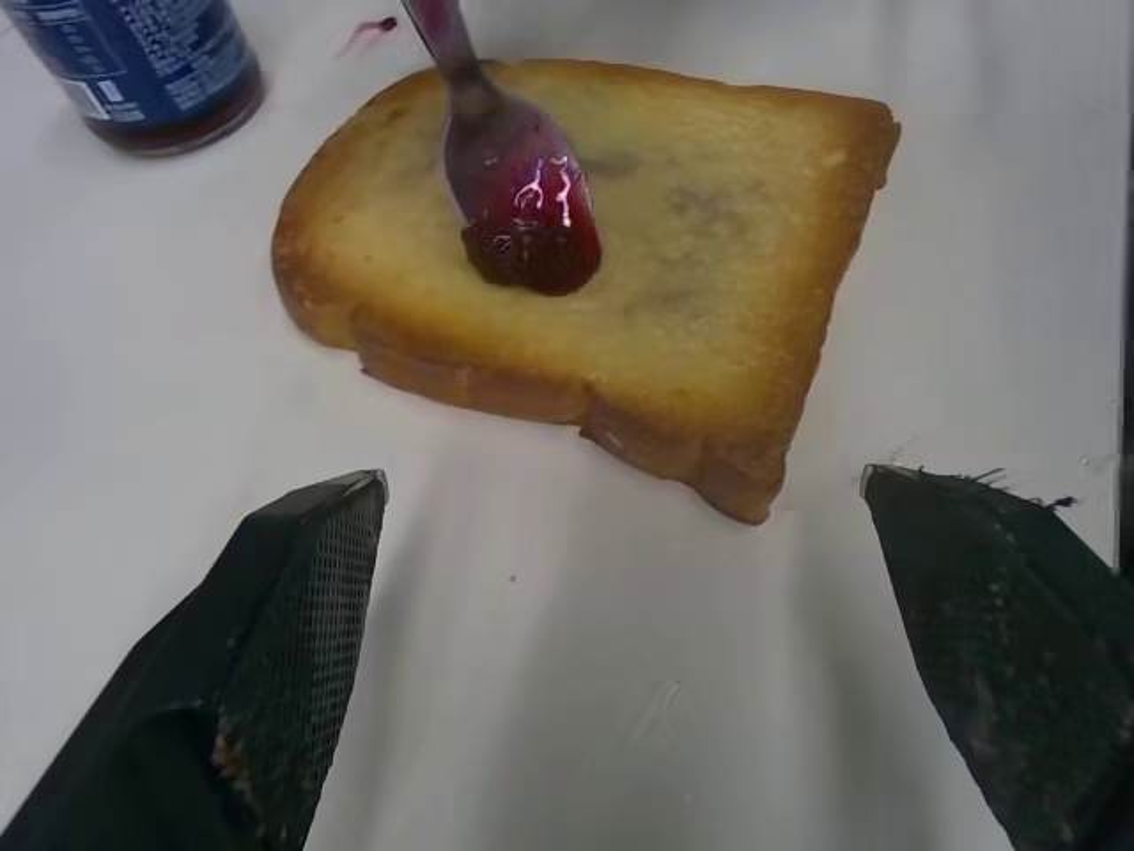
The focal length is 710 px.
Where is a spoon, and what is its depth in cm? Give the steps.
Location: (518, 185)
Edge pixels: (443, 157), (559, 127)
Size in pixels = sqrt((559 - 443)**2 + (157 - 127)**2) = 120 px
Actual size ~ 2.4 cm
Distance = focal length * actual size / size in pixels = 710 * 2.4 / 120 = 14.2 cm
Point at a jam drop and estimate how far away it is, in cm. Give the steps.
Location: (534, 240)
Edge pixels: (467, 249), (590, 215)
Size in pixels = sqrt((590 - 467)**2 + (249 - 215)**2) = 128 px
Actual size ~ 2.6 cm
Distance = focal length * actual size / size in pixels = 710 * 2.6 / 128 = 14.4 cm
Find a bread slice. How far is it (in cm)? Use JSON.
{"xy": [730, 190], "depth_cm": 15.3}
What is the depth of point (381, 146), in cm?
17.7
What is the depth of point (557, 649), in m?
0.125
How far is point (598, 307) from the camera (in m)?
0.139
